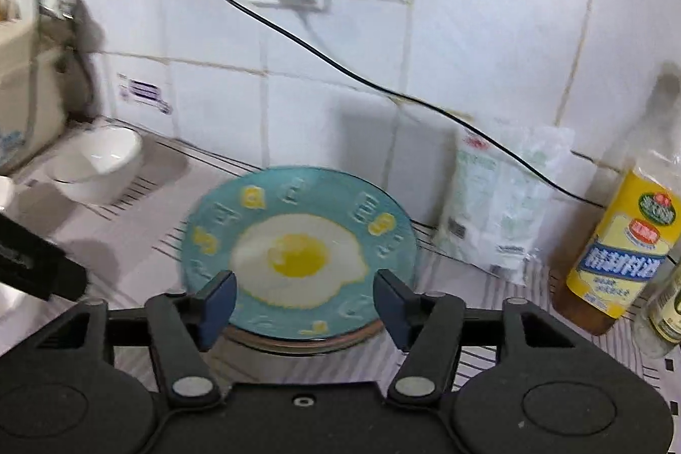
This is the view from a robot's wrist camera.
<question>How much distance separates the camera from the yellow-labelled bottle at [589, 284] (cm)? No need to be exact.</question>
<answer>I'd estimate 25 cm.</answer>
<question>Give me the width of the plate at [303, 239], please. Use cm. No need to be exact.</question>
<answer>About 18 cm across.</answer>
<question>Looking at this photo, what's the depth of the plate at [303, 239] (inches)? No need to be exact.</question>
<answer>13 in or so.</answer>
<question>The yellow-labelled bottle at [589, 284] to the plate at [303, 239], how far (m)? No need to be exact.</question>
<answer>They're about 0.26 m apart.</answer>
